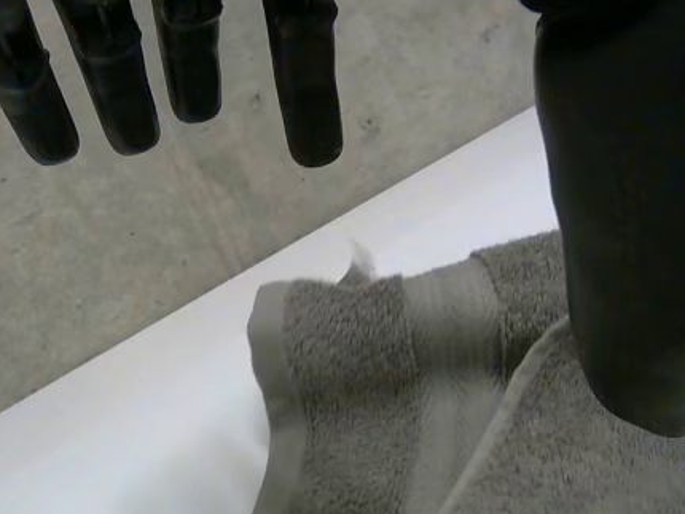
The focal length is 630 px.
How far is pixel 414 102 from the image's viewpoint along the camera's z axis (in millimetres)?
743

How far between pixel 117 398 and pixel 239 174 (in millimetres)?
267

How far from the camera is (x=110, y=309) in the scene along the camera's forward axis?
1.926ft

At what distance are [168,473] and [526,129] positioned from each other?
0.570 meters

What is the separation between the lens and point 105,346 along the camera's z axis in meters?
0.585

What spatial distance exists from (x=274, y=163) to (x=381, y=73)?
6.53 inches

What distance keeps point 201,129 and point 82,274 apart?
0.182 metres

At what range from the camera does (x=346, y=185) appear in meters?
0.707

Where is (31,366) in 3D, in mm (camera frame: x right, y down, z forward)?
(-288, 101, 554)

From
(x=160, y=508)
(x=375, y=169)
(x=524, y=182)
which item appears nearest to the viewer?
(x=160, y=508)

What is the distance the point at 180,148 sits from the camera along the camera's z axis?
0.611 meters

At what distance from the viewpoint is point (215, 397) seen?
422 millimetres

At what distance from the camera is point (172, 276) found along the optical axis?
615mm

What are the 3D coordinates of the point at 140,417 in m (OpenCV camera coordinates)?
(-0.144, 0.115, 0.431)

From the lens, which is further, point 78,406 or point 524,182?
point 524,182

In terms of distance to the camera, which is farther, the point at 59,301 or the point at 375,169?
the point at 375,169

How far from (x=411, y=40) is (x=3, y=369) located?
1.815 feet

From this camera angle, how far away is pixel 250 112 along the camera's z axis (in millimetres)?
644

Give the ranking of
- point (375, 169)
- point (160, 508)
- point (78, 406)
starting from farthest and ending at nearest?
point (375, 169), point (78, 406), point (160, 508)

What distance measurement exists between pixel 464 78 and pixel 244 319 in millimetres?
430

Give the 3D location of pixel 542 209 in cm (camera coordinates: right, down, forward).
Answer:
(16.1, -3.8, 52.1)

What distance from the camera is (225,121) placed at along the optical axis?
0.631m

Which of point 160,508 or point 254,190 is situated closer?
point 160,508
